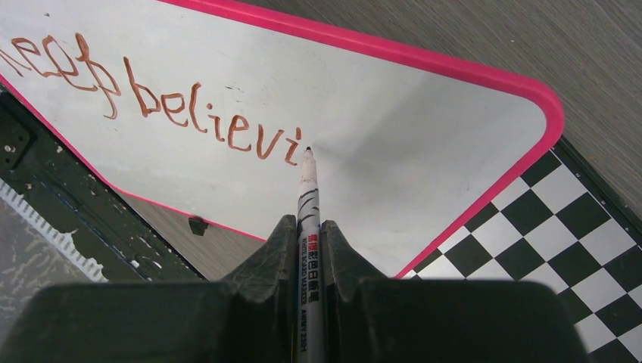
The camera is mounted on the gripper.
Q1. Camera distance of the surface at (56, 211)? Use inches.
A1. ~17.4 inches

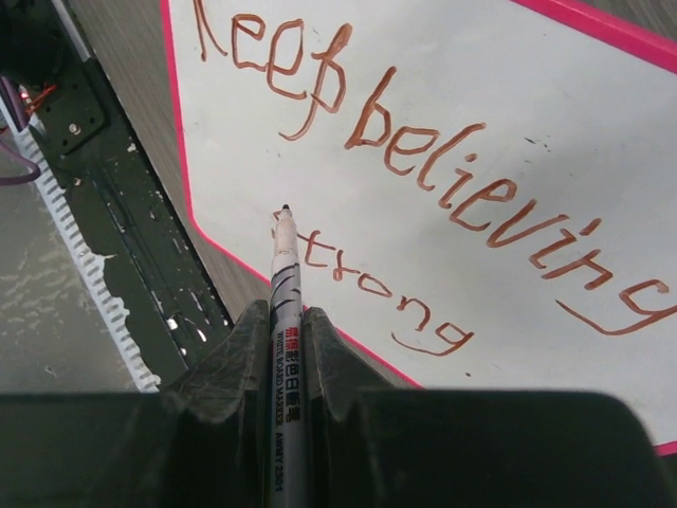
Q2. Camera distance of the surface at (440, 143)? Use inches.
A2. ~8.1 inches

